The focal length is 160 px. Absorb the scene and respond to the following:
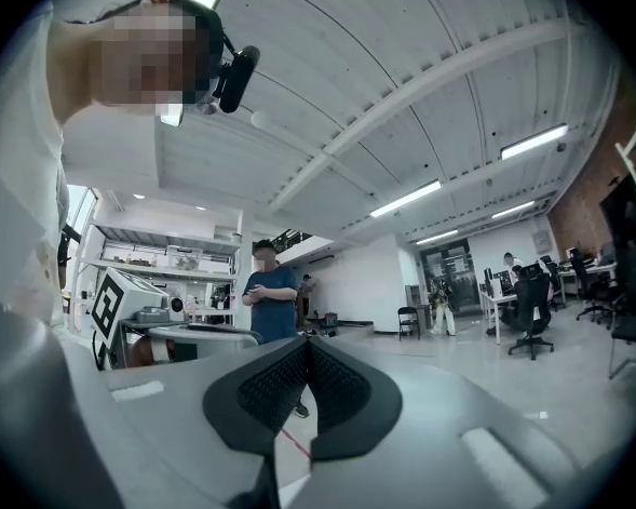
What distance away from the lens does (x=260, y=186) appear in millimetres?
2538

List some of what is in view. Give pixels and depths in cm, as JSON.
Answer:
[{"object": "person", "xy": [269, 300], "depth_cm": 146.2}]

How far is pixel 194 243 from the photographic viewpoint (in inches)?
71.99

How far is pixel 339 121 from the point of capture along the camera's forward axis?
5.115ft

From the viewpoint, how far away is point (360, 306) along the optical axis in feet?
16.15

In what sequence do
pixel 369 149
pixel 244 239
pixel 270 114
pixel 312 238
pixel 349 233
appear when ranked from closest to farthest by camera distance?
1. pixel 270 114
2. pixel 369 149
3. pixel 244 239
4. pixel 349 233
5. pixel 312 238

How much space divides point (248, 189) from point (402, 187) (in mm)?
2734

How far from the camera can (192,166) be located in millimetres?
1837

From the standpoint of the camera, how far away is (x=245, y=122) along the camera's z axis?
1.43m

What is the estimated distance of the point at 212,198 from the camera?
2361 millimetres

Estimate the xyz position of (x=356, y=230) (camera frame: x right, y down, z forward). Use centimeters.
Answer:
(98.7, -60.6, 409.9)

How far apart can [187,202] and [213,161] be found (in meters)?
0.90

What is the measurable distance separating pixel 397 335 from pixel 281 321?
148.07 inches

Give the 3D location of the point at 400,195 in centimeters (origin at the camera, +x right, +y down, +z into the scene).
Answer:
(162.4, -117.7, 298.0)

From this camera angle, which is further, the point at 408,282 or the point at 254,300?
the point at 408,282

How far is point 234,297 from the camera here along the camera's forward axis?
6.709 ft

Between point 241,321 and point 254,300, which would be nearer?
point 254,300

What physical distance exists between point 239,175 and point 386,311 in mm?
4686
